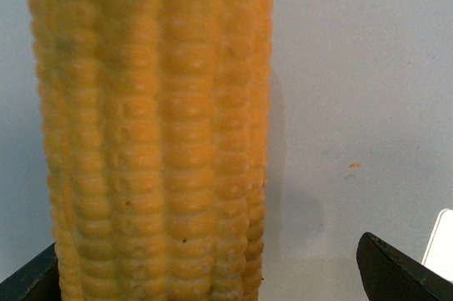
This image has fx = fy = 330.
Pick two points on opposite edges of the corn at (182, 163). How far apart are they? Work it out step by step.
Physical size ≈ 4.5 cm
Edge pixels: (48, 163), (265, 163)
Size in pixels = 265 − 48 = 217 px
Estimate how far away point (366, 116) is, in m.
0.11
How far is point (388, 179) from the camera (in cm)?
11.0
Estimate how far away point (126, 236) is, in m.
0.06
